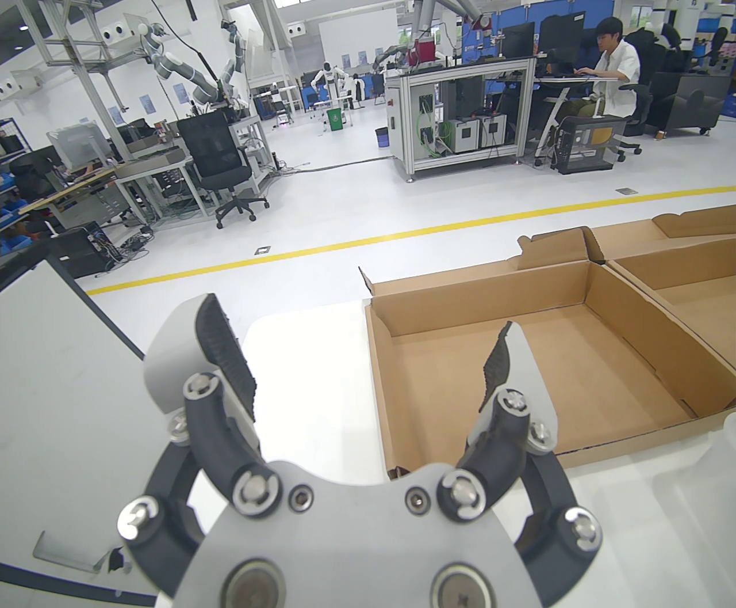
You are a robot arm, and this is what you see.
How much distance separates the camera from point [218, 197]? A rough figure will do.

approx. 343 cm

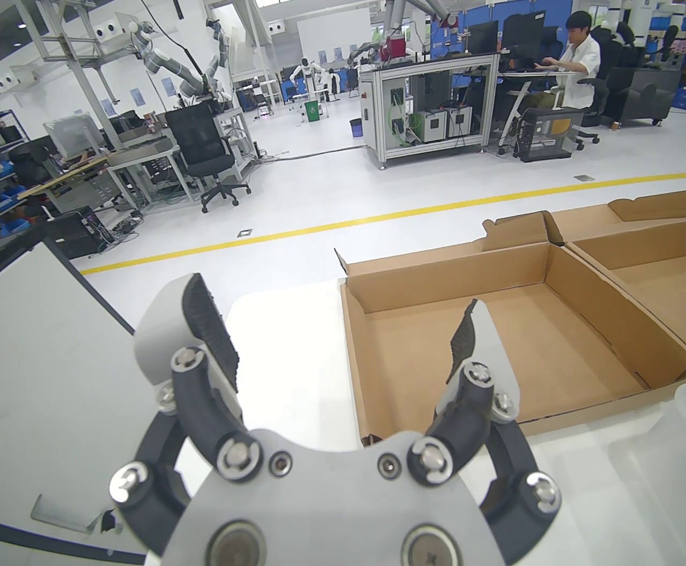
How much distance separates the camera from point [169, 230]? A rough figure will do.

approx. 278 cm

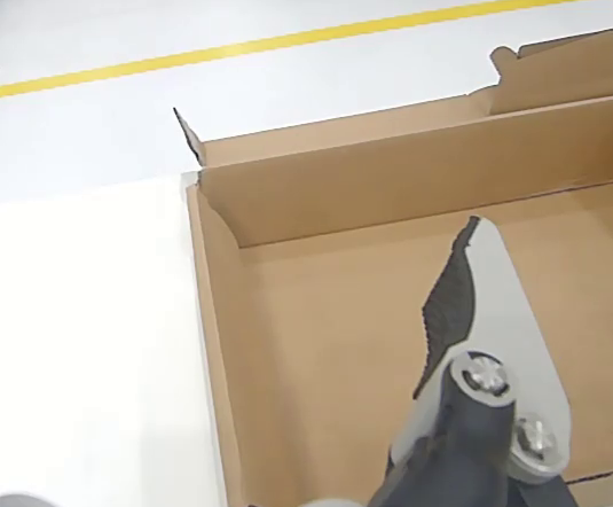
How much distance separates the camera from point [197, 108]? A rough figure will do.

approx. 183 cm

